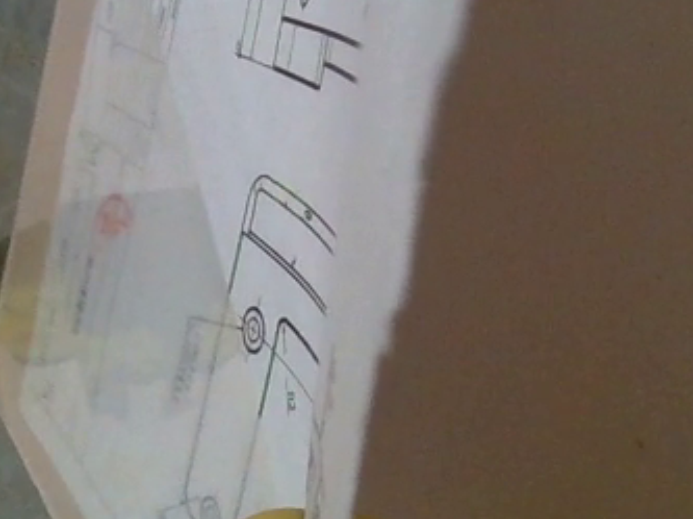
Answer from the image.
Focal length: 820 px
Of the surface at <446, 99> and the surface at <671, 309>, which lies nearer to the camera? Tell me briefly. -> Closer: the surface at <671, 309>
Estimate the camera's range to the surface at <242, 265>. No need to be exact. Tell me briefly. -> It's 157 millimetres away.
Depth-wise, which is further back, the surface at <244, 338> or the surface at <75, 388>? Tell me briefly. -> That would be the surface at <75, 388>.
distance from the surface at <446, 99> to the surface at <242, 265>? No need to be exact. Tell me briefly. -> roughly 58 millimetres
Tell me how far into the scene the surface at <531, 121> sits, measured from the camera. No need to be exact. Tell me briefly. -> 105 millimetres.
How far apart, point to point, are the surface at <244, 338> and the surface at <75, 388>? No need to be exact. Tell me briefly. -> It's about 79 millimetres.
